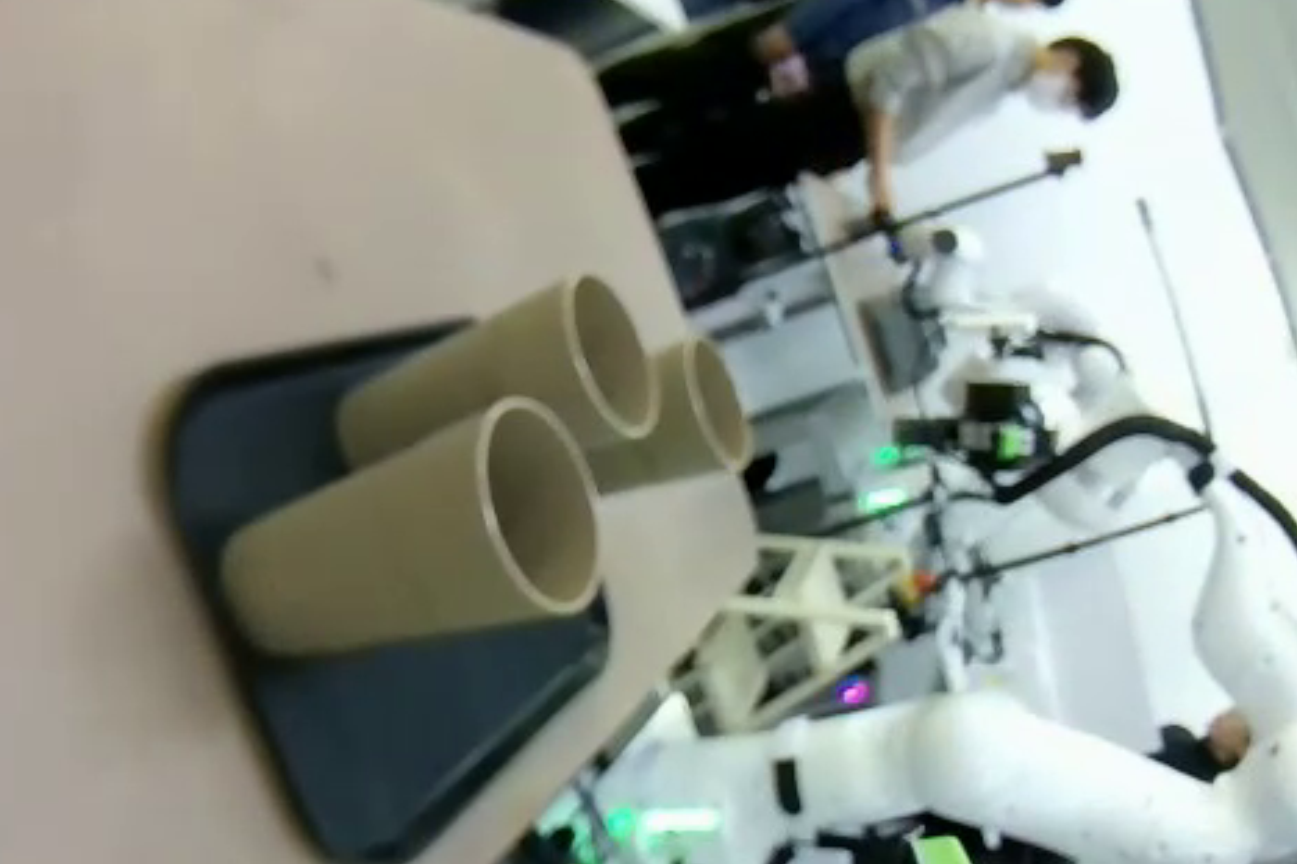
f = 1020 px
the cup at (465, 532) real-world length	169 mm
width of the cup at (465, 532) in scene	73 mm
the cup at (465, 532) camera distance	367 mm
